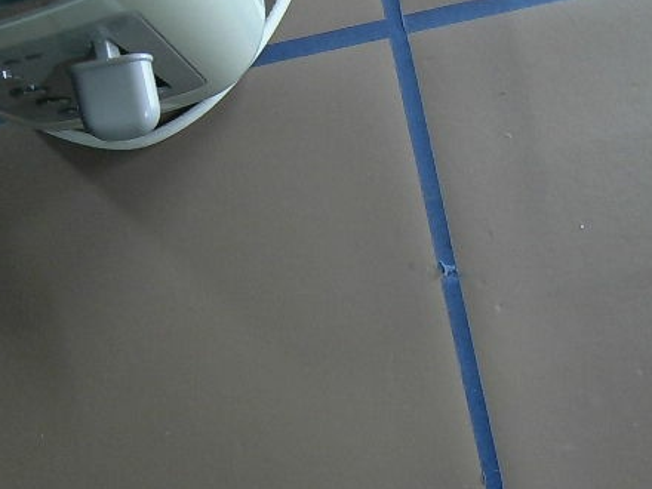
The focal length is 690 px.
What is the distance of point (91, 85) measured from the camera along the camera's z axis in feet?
0.798

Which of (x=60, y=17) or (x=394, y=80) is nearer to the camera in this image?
(x=60, y=17)

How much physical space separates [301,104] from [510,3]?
12.5cm

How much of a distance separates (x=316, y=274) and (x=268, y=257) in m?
0.027

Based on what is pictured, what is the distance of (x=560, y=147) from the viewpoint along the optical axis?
370 millimetres

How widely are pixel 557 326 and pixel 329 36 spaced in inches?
7.90

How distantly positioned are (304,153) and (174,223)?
8.0cm

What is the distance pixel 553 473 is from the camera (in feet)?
1.216

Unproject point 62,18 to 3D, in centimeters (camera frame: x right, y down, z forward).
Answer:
(-7.9, -6.8, 21.9)

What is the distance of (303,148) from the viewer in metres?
0.378

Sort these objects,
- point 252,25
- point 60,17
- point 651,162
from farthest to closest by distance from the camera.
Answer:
point 651,162 → point 252,25 → point 60,17

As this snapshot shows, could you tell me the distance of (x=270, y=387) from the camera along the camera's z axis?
380mm

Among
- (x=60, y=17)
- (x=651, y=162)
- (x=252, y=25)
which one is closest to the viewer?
(x=60, y=17)

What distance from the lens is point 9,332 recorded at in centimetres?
38.7

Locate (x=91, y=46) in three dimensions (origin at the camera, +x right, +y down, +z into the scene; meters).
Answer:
(-0.080, -0.067, 0.246)

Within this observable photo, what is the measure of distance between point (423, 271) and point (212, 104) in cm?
14.3

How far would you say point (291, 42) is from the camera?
378mm

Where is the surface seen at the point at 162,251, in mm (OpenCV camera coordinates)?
(-88, 4, 382)

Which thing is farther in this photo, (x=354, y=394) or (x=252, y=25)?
(x=354, y=394)

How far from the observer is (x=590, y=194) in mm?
369

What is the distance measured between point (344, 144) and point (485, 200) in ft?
0.270

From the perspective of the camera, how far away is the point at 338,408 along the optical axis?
37.8 cm

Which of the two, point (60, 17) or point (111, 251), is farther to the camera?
point (111, 251)
